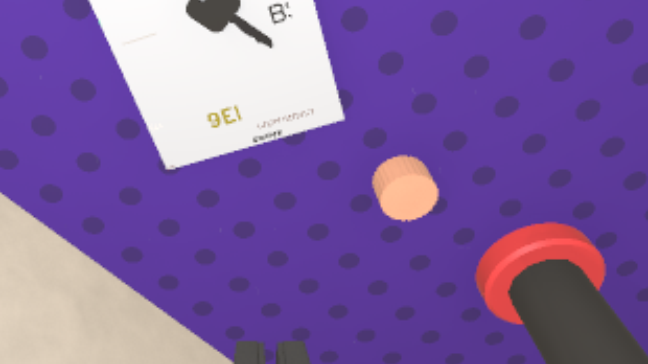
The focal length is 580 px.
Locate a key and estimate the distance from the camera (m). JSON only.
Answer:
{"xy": [220, 11], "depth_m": 0.321}

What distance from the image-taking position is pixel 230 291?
470 millimetres

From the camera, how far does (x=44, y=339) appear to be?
2.439 feet

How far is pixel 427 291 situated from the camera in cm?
50.1

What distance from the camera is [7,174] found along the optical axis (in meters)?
0.374

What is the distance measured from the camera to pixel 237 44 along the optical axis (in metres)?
0.339

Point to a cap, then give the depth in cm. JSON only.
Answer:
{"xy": [404, 187], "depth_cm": 40.5}

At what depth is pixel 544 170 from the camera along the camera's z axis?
17.52 inches

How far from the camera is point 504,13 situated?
367mm
